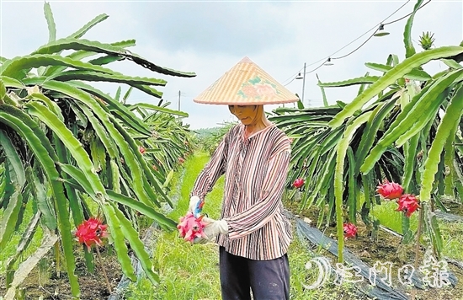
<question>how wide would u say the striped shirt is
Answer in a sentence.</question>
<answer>From the image, the width of the striped shirt is estimated at 0.40 m.</answer>
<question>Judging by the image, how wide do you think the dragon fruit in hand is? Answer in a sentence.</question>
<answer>The physical width of the dragon fruit in hand comes out to 0.10 m.</answer>
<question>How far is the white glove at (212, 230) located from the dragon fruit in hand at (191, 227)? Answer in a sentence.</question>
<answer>Going straight from the white glove at (212, 230) to the dragon fruit in hand at (191, 227) covers 0.09 m.</answer>
